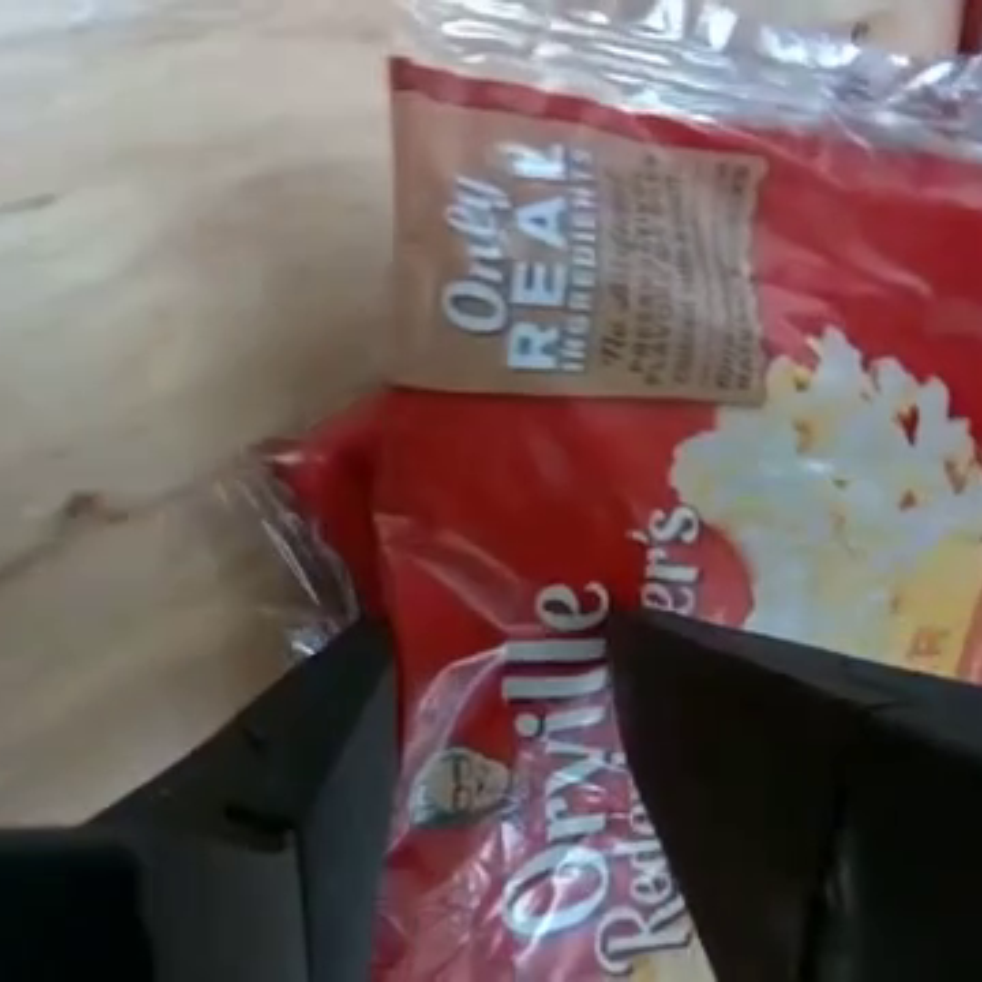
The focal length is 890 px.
sideways move needed to align with the popcorn bag located at (740, 410)?
(a) 31 mm to the right
(b) 31 mm to the left
a
The popcorn bag located at (740, 410) — depth?
(a) 184 mm
(b) 298 mm
(c) 114 mm
c
Looking through the wrist camera, do I go up or down to face the popcorn bag located at (740, 410) head-on?
(a) up
(b) down
a
